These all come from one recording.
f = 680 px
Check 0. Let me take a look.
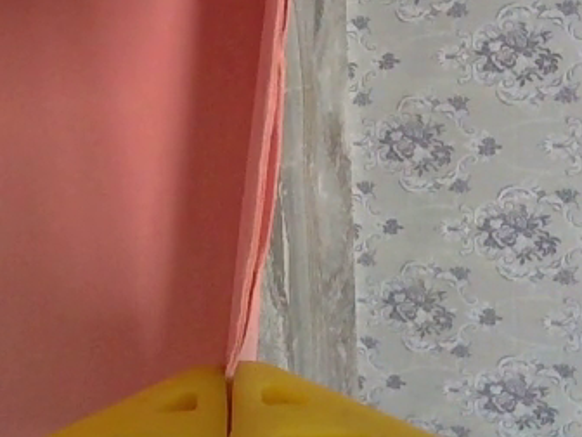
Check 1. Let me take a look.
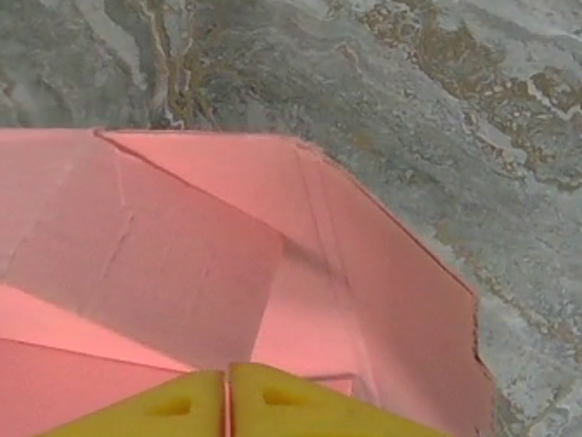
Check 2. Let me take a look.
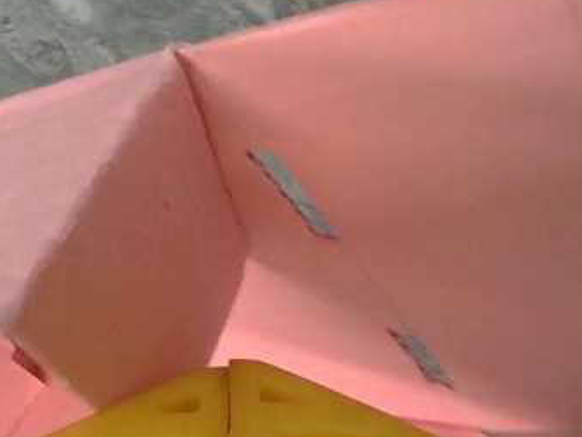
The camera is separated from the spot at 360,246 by 105 mm.
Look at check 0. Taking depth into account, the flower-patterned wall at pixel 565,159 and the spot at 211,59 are 363 mm apart.
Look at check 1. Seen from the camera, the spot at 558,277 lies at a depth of 274 mm.
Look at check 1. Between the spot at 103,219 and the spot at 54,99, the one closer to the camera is the spot at 103,219.
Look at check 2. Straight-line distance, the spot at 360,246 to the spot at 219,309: 24 mm.
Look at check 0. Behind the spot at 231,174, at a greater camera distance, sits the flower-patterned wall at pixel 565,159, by 312 mm.
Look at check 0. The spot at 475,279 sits 480 mm from the camera.
